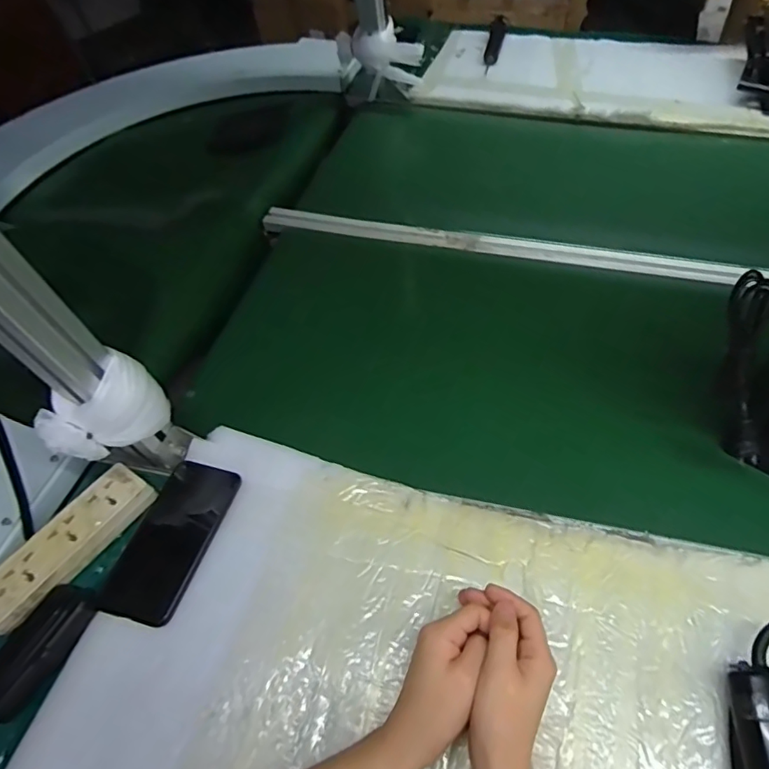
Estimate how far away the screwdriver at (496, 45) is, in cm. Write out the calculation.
Edges: (503, 15), (486, 67)
Actual size parallel to the image plane ≈ 12.6 cm
Size in the image = √((503 - 486)² + (67 - 15)²) = 55 px
Focal length ≈ 510 px
Distance from the camera = focal length · actual size / size in the image = 510 · 12.6 / 55 = 116.8 cm
